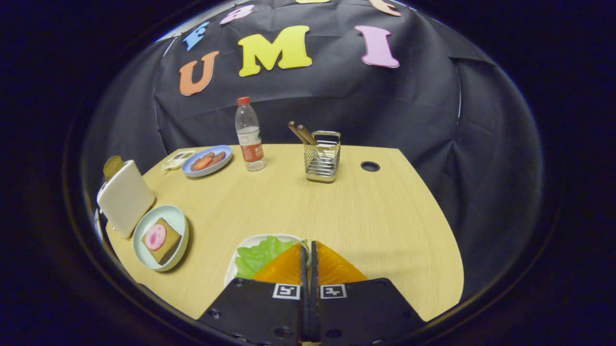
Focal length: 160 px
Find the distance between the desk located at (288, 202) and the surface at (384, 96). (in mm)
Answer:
606 millimeters
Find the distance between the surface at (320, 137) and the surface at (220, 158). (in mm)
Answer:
438 millimeters
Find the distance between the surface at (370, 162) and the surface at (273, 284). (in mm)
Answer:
451 millimeters
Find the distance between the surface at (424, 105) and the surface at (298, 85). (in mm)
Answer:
569 millimeters
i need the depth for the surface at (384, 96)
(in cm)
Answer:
It's roughly 51.8 centimeters from the lens.
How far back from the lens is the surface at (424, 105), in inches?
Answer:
Somewhere near 18.8 inches.
